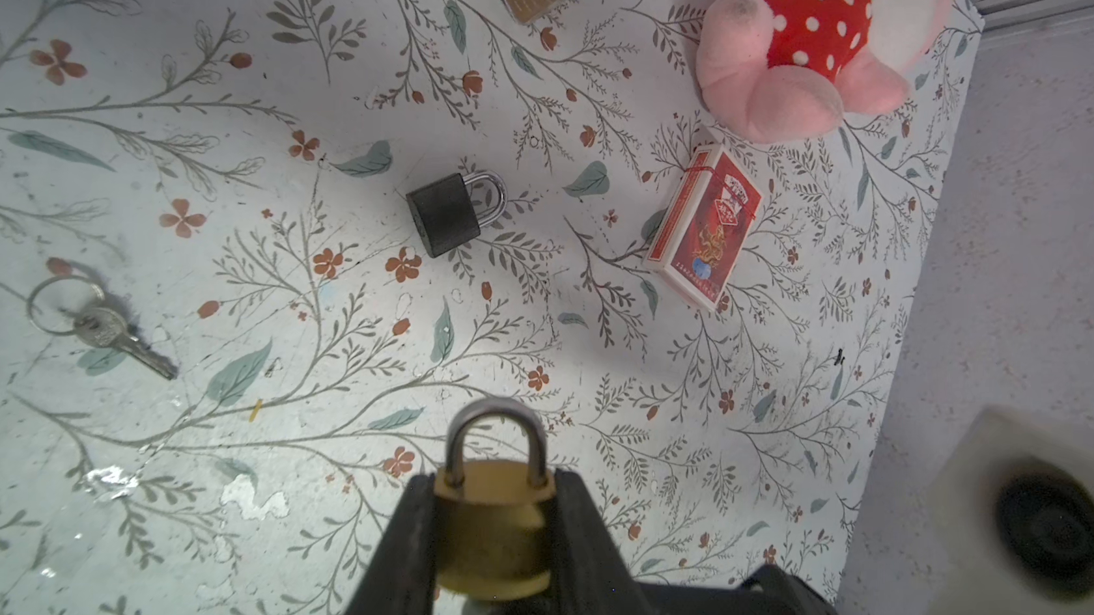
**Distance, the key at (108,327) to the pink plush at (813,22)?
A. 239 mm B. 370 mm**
B

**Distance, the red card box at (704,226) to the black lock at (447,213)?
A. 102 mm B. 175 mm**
B

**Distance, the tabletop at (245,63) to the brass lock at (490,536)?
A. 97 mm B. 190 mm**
B

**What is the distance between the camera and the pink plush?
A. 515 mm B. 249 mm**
B

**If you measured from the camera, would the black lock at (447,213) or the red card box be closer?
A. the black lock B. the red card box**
A

